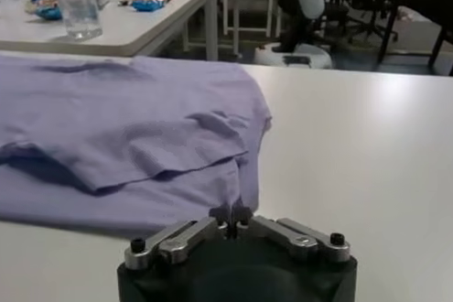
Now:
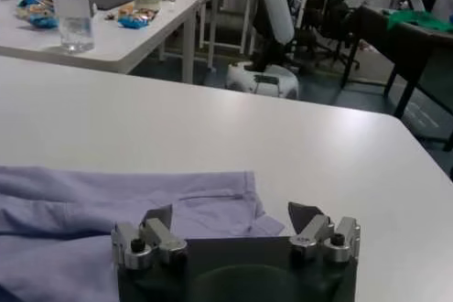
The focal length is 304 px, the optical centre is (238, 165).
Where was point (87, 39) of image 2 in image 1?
[94, 25]
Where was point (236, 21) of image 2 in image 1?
[260, 3]
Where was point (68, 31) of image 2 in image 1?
[74, 19]
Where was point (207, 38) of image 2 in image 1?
[231, 24]
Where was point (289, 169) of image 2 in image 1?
[340, 154]
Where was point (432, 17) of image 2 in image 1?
out of view
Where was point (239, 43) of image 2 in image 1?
[265, 26]
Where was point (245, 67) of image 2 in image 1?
[273, 48]
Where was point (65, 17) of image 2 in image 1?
[67, 3]
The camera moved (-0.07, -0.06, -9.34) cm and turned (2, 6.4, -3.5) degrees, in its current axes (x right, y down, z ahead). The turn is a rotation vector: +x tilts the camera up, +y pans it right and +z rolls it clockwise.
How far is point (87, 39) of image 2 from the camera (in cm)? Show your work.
Match in image 1: (94, 25)
Lens distortion: small
Without the rotation = (94, 25) rotated by (-2, -6.4, 3.5) degrees = (62, 20)
Parallax in x = 62 − 87 = -25 px
Pixels from centre = 62 − 238 = -176 px
Depth = (focal length × move right − pixels from centre × move ahead) ÷ parallax = (304 × (-0.07) − (-176) × (-9.34)) ÷ (-25) = (-21.28 − 1643.84) ÷ (-25) = -1665.12 ÷ (-25) = 66.6 cm
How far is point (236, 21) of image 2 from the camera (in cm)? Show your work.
Match in image 1: (260, 3)
Lens distortion: small
Without the rotation = (260, 3) rotated by (-2, -6.4, 3.5) degrees = (235, 18)
Parallax in y = 18 − 21 = -3 px, too small to triangulate
Depth by eye ≈ 438.1 cm
